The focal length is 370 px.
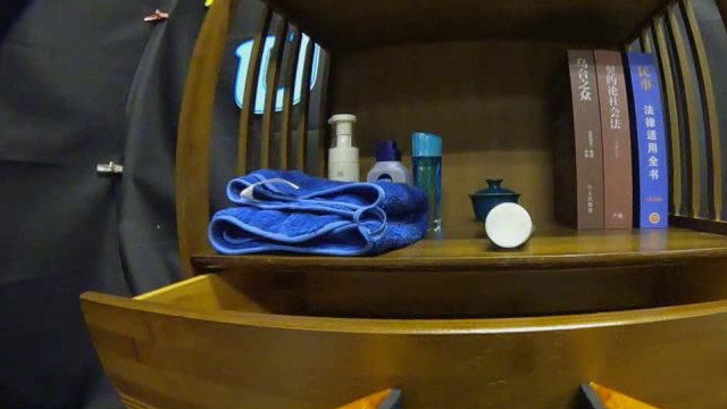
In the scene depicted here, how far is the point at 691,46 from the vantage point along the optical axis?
27.5 centimetres

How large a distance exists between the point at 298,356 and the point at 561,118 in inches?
18.74

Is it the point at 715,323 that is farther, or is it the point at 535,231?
the point at 535,231

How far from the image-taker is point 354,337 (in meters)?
0.150

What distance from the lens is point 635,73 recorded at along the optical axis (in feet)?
1.162

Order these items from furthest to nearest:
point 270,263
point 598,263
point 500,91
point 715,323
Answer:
point 500,91 → point 270,263 → point 598,263 → point 715,323

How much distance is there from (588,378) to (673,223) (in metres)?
0.377

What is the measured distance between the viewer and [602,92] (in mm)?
374

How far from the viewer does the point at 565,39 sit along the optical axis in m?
0.524

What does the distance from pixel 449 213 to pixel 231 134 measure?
76.8 centimetres

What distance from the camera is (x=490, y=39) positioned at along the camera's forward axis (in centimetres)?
57.2

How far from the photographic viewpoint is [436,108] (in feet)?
1.976

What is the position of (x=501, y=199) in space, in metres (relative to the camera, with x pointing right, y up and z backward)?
(0.176, 0.009, -0.455)

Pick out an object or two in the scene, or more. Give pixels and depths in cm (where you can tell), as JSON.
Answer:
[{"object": "folded blue towel", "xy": [315, 214], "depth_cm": 30.9}, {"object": "wooden drawer", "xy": [479, 356], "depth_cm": 13.4}, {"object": "small dark lidded cup", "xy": [493, 198]}]

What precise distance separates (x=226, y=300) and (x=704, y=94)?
21.84 inches

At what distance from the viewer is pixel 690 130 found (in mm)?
305

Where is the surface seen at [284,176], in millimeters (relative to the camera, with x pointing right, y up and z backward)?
(-87, 35, -400)

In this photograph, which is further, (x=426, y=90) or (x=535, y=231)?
(x=426, y=90)
